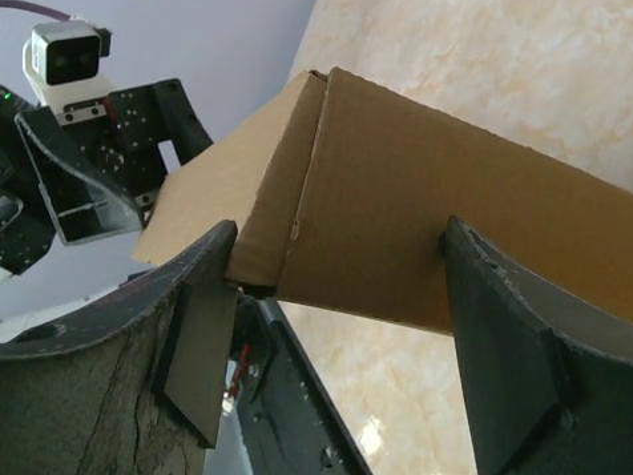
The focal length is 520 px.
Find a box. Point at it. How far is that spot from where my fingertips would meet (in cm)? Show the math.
Where the fingertips would meet: at (348, 232), depth ≈ 14.9 cm
Box: at (342, 180), depth ≈ 13.9 cm
Ahead = object depth − fingertip depth = 13.9 − 14.9 = -1.0 cm
Right of the fingertips ≈ -0.1 cm
Down from the fingertips ≈ -1.5 cm
Straight-line distance = √(ahead² + right² + down²) = √((-1.0)² + (-0.1)² + (-1.5)²) = 1.8 cm
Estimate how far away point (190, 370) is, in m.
0.091
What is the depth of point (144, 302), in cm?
8.7
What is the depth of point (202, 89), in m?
0.871
